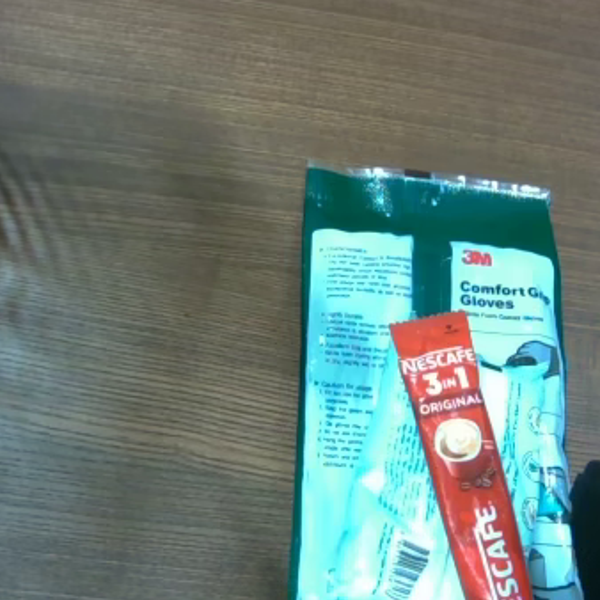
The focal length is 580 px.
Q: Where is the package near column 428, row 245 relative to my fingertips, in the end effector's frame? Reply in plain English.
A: The TCP reaches the package near column 428, row 245 after a tool-frame translation of 3.0 inches to the right, 1.4 inches down and 8.0 inches forward.
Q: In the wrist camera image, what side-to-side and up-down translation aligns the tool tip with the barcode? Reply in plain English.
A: For a straight-on approach to the barcode, shift the end effector 2.0 inches to the right and 4.6 inches down.
